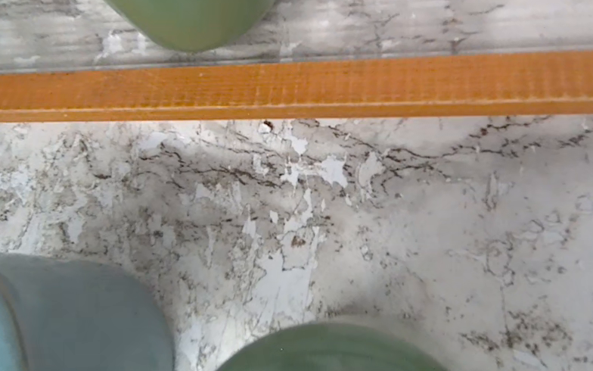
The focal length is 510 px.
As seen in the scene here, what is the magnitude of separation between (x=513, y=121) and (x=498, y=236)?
41 millimetres

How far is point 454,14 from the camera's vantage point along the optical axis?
201 mm

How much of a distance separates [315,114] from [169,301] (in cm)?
9.1

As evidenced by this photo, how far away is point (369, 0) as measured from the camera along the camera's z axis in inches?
8.25

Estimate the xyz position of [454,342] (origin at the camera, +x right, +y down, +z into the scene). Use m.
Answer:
(0.055, 0.050, 0.183)

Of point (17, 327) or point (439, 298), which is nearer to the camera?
point (17, 327)

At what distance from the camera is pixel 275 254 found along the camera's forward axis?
7.95 inches

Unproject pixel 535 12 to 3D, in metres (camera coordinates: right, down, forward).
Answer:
(0.094, -0.063, 0.194)

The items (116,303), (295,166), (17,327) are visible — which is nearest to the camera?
(17,327)

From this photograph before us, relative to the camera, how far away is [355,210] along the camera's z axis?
0.198 m

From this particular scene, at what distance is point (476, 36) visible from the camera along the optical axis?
0.646 ft

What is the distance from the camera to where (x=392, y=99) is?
0.583 feet

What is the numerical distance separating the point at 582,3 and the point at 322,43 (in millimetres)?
102

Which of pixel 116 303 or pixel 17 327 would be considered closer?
pixel 17 327

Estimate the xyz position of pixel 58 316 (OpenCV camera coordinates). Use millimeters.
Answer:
(-67, 33, 146)

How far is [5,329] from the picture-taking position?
0.126 metres

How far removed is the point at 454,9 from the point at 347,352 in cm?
14.5

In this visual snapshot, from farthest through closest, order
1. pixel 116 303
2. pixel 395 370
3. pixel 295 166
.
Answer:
pixel 295 166, pixel 116 303, pixel 395 370

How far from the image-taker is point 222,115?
0.637ft

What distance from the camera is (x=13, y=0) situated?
251 millimetres

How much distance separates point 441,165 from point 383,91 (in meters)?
0.037

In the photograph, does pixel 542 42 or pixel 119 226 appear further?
pixel 119 226

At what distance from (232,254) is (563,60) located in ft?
0.451
